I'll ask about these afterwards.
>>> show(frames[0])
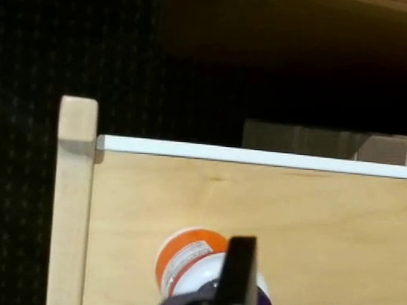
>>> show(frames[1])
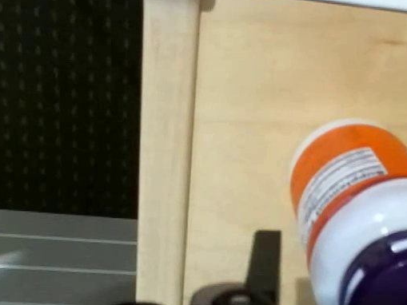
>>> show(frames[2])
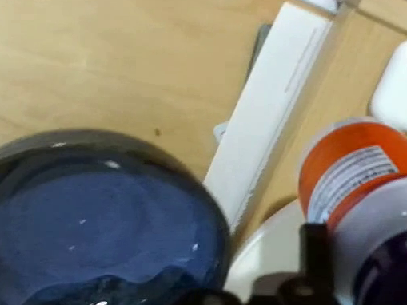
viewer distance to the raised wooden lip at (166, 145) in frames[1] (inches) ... 10
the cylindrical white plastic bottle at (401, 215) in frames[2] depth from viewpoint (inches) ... 6
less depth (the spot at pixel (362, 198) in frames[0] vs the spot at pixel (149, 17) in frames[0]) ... spot at pixel (362, 198) in frames[0]
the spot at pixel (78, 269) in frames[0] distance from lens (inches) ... 14
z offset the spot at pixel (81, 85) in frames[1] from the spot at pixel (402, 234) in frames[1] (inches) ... 30
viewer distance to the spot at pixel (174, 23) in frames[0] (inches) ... 31
